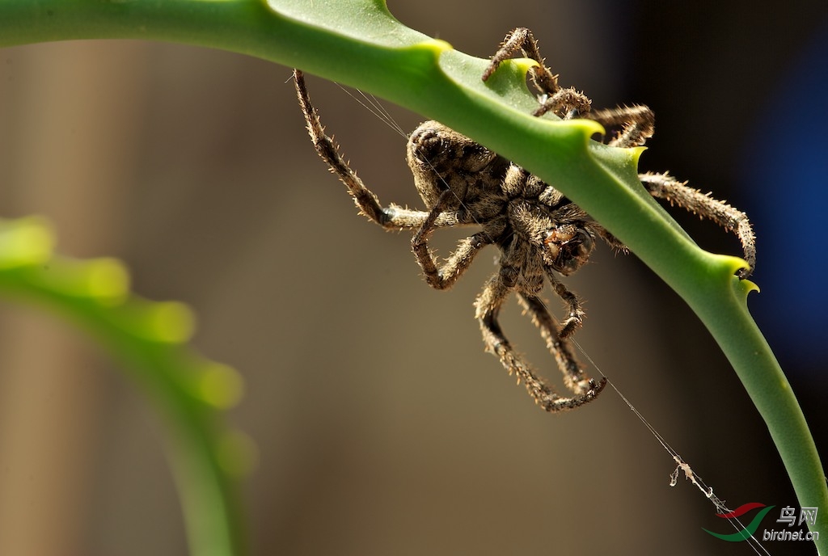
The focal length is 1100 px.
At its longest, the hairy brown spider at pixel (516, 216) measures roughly 4.2 cm.
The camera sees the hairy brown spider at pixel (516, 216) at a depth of 9.4 cm.
